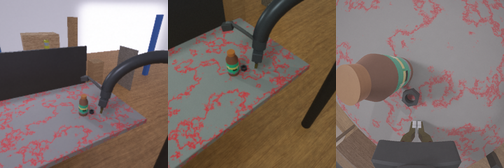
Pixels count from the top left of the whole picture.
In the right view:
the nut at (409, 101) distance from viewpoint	17.2 cm.
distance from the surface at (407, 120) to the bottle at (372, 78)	13.7 cm.
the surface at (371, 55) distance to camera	8.5 cm.
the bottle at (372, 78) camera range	7.3 cm.
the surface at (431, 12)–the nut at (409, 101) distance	15.5 cm.
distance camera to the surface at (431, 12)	14.4 cm.
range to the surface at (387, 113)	19.2 cm.
